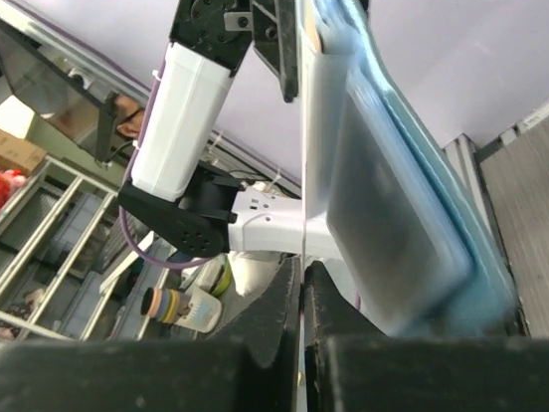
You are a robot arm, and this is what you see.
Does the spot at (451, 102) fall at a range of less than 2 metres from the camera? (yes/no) Yes
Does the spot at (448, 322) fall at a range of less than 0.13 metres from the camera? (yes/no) Yes
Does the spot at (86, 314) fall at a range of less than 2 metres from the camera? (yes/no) No
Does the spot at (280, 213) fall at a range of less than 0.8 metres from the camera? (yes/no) Yes
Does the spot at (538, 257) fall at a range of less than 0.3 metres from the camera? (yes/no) No
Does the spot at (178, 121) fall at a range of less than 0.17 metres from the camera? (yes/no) No
